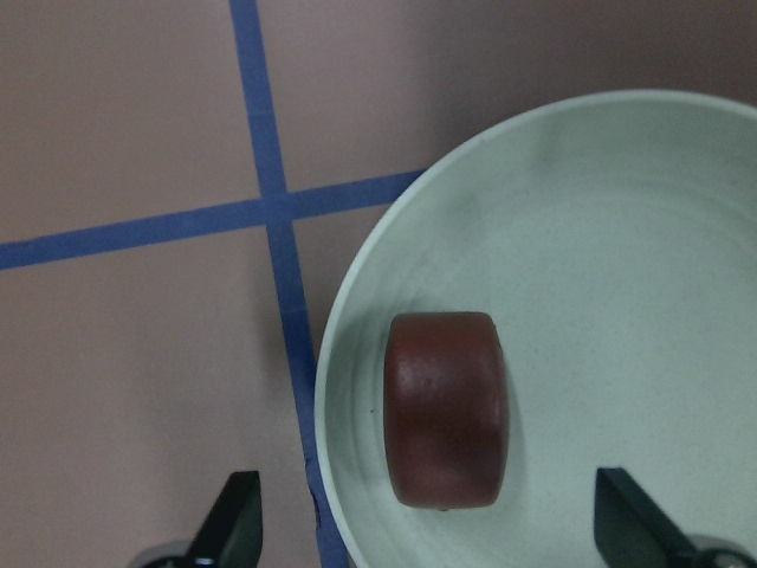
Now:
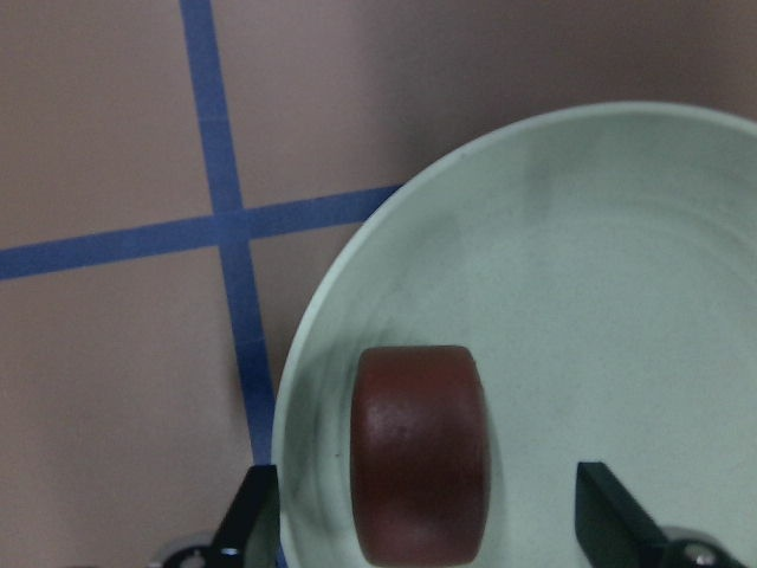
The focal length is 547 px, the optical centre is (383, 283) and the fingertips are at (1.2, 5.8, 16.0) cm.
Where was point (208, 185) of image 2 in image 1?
[256, 171]
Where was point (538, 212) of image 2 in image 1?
[553, 192]
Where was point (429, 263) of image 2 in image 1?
[454, 238]
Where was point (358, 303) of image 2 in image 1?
[390, 275]
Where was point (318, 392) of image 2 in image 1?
[355, 354]
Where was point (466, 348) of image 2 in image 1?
[488, 315]
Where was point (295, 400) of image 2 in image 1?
[334, 361]
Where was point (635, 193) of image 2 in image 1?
[644, 174]
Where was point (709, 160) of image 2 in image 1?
[712, 143]
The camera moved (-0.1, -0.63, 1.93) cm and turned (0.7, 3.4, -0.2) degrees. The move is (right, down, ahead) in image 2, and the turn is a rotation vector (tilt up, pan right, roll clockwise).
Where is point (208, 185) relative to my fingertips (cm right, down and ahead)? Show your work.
In image 1: (256, 171)
Lens distortion: small
Without the rotation = (256, 171) rotated by (-0.7, -3.4, 0.2) degrees = (222, 176)
Shift in x = 222 − 208 = 14 px
Pixels from centre = 222 − 383 = -161 px
Depth = (focal length × move right − pixels from centre × move ahead) ÷ shift = (547 × (-0.1) − (-161) × 1.93) ÷ 14 = (-54.7 − (-310.73)) ÷ 14 = 256.03 ÷ 14 = 18.3 cm
Right of the camera = (x − centre x) × depth ÷ focal length = (208 − 383) × 18.3 ÷ 547 = -5.9 cm
Down from the camera = (y − centre y) × depth ÷ focal length = (185 − 283) × 18.3 ÷ 547 = -3.3 cm
From the fingertips = (right, down, depth) − fingertips = (-5.9, -3.3, 18.3) − (1.2, 5.8, 16.0) = (-7.1, -9.1, 2.3) cm
Would the fingertips close on that exact spot? no
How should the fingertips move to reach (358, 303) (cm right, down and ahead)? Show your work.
In image 1: (390, 275)
Lens distortion: small
Without the rotation = (390, 275) rotated by (-0.7, -3.4, 0.2) degrees = (358, 282)
Shift in y = 282 − 303 = -21 px
Pixels from centre = 282 − 283 = -1 px
Depth = (focal length × move down − pixels from centre × move ahead) ÷ shift = (547 × (-0.63) − (-1) × 1.93) ÷ (-21) = (-344.61 − (-1.93)) ÷ (-21) = -342.68 ÷ (-21) = 16.3 cm
Right of the camera = (x − centre x) × depth ÷ focal length = (358 − 383) × 16.3 ÷ 547 = -0.7 cm
Down from the camera = (y − centre y) × depth ÷ focal length = (303 − 283) × 16.3 ÷ 547 = 0.6 cm
From the fingertips = (right, down, depth) − fingertips = (-0.7, 0.6, 16.3) − (1.2, 5.8, 16.0) = (-1.9, -5.2, 0.3) cm
Would the fingertips close on that exact spot? no
